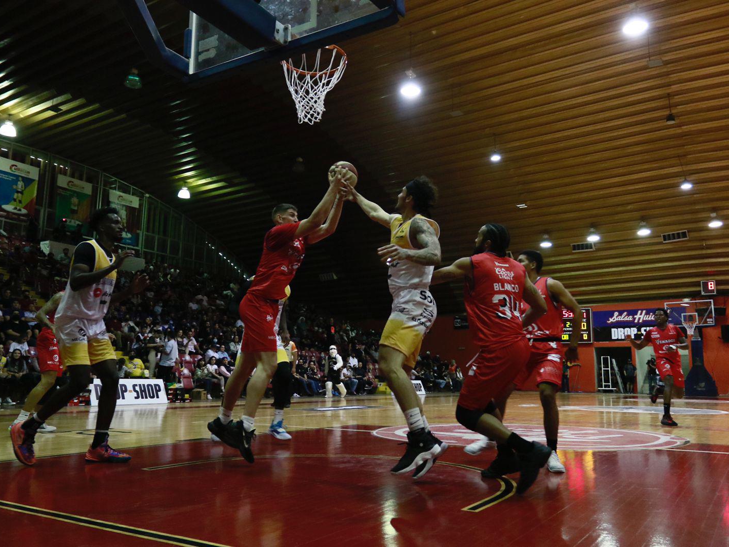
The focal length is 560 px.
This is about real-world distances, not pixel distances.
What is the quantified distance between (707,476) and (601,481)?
0.84 meters

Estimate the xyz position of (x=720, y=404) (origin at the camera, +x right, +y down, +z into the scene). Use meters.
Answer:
(9.79, 3.61, 15.21)

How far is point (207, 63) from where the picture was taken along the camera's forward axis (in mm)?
5306

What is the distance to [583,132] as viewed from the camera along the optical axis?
52.8 feet

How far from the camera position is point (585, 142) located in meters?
16.4

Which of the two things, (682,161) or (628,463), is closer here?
(628,463)

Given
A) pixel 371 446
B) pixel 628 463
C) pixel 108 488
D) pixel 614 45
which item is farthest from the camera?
pixel 614 45

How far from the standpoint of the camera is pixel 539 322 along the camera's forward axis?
469 centimetres

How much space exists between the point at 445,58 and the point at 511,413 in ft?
29.8

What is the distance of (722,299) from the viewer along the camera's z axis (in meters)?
22.0

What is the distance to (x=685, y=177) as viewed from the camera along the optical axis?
55.5 ft

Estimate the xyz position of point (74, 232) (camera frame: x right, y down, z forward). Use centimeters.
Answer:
(-1112, -157, 2186)

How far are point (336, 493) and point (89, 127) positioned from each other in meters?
20.5

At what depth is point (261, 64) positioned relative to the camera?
5.01 meters

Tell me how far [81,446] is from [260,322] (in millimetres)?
2389

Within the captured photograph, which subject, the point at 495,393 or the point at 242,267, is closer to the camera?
the point at 495,393

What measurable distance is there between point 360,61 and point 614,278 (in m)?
14.2

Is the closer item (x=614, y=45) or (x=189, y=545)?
(x=189, y=545)

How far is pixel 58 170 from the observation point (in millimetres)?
23099

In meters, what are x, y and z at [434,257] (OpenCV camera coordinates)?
(0.45, -0.10, 3.63)

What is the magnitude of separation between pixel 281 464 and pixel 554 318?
252cm

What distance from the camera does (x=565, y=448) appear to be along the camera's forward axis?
210 inches

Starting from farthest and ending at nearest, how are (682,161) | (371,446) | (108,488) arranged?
(682,161) → (371,446) → (108,488)
